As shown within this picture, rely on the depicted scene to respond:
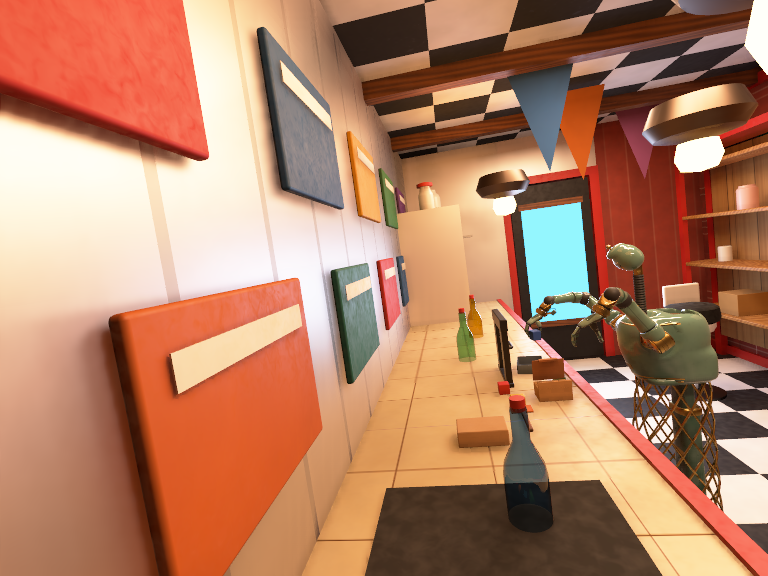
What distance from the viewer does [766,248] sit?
12.616 feet

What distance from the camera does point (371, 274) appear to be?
233.7cm

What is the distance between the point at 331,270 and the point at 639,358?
4.619ft

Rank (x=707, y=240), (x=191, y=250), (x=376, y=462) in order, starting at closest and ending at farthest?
1. (x=191, y=250)
2. (x=376, y=462)
3. (x=707, y=240)

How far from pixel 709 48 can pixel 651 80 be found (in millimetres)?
550

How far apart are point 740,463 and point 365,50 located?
3.675 meters

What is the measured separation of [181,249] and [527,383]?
5.713 feet

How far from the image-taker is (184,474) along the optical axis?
22.54 inches

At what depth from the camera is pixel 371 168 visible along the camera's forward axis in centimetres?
251.9

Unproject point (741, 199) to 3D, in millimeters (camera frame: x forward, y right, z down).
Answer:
(3709, 3375, -835)

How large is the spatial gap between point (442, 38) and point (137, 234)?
2.432 metres

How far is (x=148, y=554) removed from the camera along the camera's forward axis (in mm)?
542

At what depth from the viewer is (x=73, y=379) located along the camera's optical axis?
46.8 centimetres

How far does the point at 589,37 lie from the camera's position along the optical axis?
102.02 inches

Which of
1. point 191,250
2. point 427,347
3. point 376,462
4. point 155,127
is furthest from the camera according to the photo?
point 427,347

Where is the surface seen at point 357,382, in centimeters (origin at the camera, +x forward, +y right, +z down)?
(172.7, -11.6, 41.5)

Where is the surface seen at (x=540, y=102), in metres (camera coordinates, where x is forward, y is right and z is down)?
(2.778, 1.107, -1.312)

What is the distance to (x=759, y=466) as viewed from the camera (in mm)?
2603

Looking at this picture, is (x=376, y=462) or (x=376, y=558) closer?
(x=376, y=558)

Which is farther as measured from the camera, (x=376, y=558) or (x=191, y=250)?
(x=376, y=558)

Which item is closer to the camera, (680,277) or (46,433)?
(46,433)

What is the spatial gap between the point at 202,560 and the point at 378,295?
1.937m

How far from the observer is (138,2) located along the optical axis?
0.600 metres
